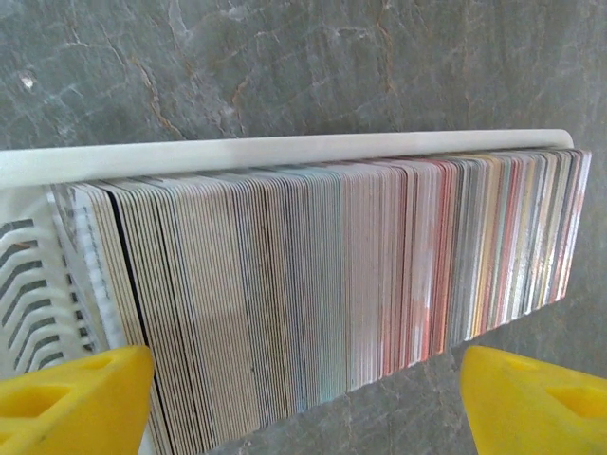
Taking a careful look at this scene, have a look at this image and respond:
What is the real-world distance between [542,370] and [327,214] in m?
0.065

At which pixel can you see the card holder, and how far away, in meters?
(285, 149), 0.117 meters

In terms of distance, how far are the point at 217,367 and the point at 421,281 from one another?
0.081 metres

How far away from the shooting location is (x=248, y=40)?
14.3cm

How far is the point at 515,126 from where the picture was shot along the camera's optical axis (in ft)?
0.780

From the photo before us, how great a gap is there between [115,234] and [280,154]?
0.054m

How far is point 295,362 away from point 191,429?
1.43 inches

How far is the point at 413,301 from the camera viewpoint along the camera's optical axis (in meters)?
0.143

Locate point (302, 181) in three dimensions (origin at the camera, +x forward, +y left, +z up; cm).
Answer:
(10.7, 0.2, 1.2)

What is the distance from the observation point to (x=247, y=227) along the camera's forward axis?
10.1 centimetres

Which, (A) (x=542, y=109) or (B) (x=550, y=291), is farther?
(A) (x=542, y=109)

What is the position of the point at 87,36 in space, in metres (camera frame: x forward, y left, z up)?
(0.118, 0.071, 0.060)

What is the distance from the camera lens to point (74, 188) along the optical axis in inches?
3.37

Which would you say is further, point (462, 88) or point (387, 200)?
point (462, 88)

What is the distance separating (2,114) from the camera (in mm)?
113

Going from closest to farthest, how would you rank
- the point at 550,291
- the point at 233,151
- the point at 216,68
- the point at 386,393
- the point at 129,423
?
the point at 129,423 < the point at 233,151 < the point at 216,68 < the point at 550,291 < the point at 386,393

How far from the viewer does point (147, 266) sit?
0.091 m

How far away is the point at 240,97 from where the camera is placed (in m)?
0.147
